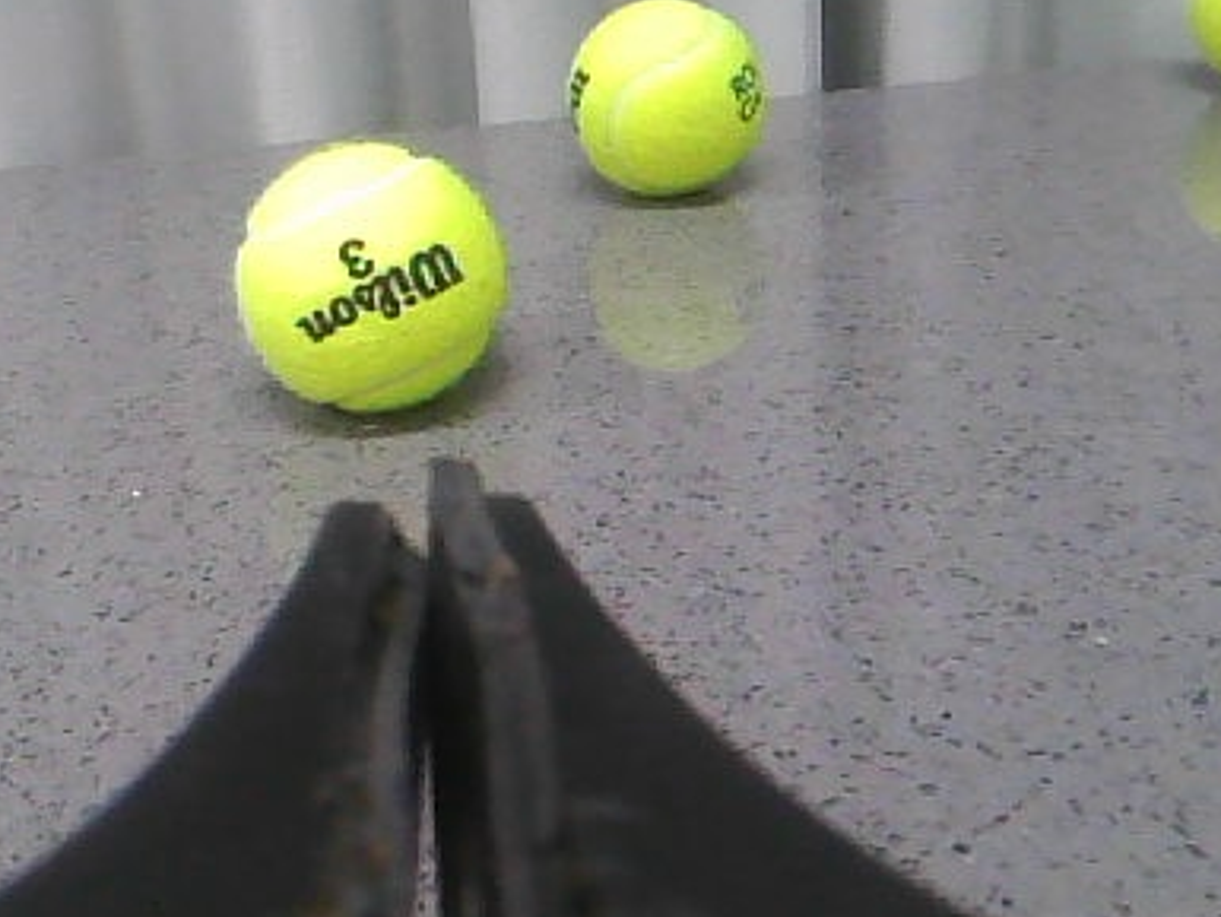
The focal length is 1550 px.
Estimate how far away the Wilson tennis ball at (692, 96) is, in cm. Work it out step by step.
Physical span ≈ 6.6 cm
Opposite edges: (569, 96), (765, 96)
Span in the image = 765 − 569 = 196 px
Distance = focal length × physical span ÷ span in the image = 1550 × 6.6 ÷ 196 = 52.2 cm
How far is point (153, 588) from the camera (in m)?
0.326
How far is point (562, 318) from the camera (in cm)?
44.5
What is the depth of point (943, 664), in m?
0.275
